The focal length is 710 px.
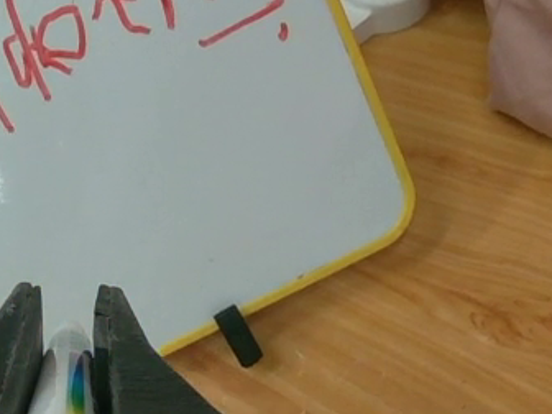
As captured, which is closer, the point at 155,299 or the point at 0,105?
the point at 0,105

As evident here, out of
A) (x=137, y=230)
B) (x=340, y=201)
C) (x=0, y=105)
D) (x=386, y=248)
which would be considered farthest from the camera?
(x=386, y=248)

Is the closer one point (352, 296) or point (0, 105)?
point (0, 105)

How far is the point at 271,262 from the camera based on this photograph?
0.369 meters

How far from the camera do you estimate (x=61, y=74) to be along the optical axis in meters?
0.319

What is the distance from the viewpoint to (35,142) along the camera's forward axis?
1.055 feet

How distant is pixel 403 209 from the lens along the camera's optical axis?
0.384 metres

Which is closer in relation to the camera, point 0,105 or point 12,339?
point 12,339

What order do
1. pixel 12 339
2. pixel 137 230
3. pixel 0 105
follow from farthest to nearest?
pixel 137 230
pixel 0 105
pixel 12 339

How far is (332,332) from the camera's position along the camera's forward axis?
389mm

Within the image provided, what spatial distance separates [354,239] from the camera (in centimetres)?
37.9

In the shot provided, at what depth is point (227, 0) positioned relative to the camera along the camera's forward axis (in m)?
0.335

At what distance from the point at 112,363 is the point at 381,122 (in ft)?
0.954

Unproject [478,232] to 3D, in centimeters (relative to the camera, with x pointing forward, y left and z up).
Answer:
(41.2, -10.4, -1.4)

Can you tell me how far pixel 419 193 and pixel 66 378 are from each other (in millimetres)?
351

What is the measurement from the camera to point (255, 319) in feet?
1.307

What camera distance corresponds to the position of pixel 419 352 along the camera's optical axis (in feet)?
1.239

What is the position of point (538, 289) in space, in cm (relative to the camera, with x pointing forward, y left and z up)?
(38.9, -12.5, -4.1)

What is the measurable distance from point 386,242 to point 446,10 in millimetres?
203

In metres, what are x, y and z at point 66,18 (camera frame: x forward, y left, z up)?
(0.314, 0.096, 0.087)

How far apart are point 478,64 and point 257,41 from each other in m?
0.191

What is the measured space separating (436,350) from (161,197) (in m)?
0.155

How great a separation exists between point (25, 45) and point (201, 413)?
270 mm
